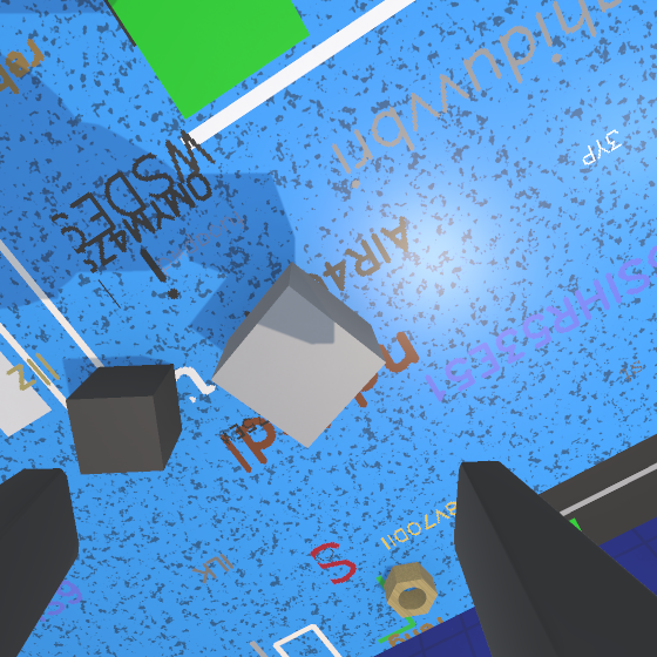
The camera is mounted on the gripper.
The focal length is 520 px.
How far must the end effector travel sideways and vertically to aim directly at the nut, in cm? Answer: right 5.0 cm, down 12.8 cm
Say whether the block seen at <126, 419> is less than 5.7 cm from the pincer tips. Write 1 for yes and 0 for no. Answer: 0
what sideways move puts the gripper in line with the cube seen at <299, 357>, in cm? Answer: right 0.3 cm
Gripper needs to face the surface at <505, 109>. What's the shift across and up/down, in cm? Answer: right 7.2 cm, up 7.4 cm
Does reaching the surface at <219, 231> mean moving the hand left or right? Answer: left
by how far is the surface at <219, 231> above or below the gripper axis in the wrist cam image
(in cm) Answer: up 3.4 cm
